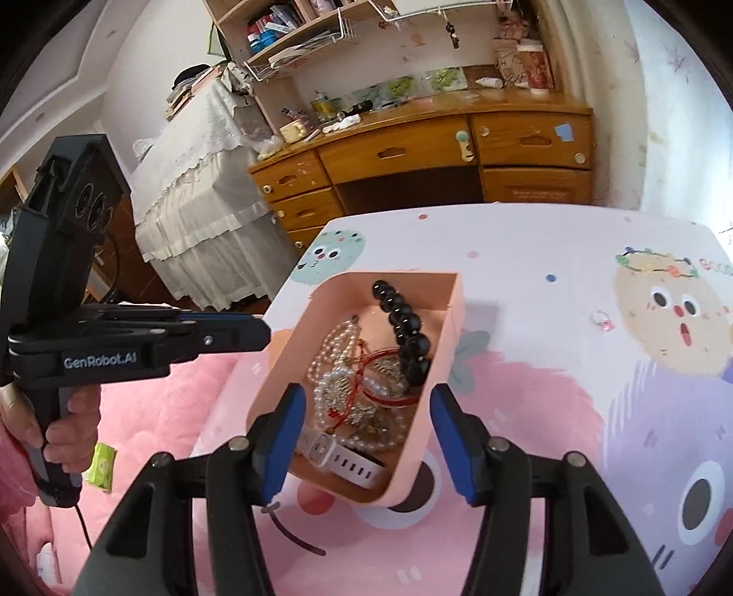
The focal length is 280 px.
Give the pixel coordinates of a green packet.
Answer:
[103,466]

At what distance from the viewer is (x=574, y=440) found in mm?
137

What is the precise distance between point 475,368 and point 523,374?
0.039 meters

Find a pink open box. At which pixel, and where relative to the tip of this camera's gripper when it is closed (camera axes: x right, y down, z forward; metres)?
(451,321), offset (0.059, -0.032, 0.065)

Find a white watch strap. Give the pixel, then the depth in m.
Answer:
(343, 460), 0.139 m

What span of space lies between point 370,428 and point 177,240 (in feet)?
5.225

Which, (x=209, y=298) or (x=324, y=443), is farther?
(x=209, y=298)

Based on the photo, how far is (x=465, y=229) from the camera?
0.315 metres

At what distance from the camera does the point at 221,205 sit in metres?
0.999

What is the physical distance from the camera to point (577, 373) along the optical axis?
164 mm

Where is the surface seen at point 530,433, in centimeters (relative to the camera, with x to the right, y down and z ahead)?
(11.0, 7.9, 15.4)

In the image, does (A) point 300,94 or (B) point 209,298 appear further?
(B) point 209,298

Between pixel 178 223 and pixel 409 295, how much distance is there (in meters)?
1.482

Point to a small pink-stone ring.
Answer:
(603, 318)

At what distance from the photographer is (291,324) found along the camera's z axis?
316mm

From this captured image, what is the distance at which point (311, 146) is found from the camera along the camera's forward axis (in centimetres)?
77.3

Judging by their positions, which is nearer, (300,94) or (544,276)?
(544,276)

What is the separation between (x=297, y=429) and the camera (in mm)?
101

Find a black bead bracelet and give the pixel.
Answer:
(404,328)

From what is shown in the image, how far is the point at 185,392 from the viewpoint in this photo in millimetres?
508

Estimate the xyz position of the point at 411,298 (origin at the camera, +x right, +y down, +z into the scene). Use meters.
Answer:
(0.039, -0.015, 0.251)

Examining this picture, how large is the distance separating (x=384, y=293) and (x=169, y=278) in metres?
2.341
